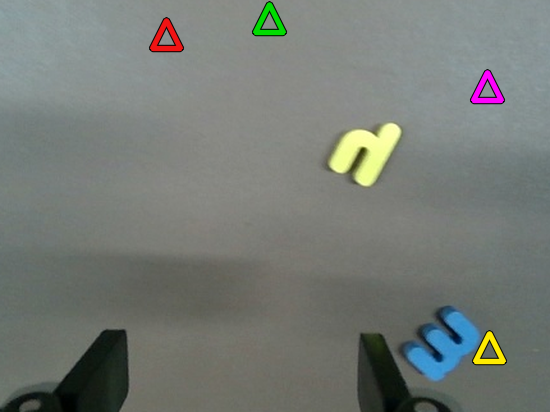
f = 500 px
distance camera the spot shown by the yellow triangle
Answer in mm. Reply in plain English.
Close to 273 millimetres.
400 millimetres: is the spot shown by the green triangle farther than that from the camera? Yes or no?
no
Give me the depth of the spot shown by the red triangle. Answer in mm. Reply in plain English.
Depth: 235 millimetres.
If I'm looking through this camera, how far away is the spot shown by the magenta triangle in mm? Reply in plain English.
243 millimetres.
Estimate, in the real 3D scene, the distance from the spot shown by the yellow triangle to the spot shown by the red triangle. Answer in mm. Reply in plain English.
~235 millimetres
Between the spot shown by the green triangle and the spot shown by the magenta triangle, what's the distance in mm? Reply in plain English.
It comes to 114 millimetres.
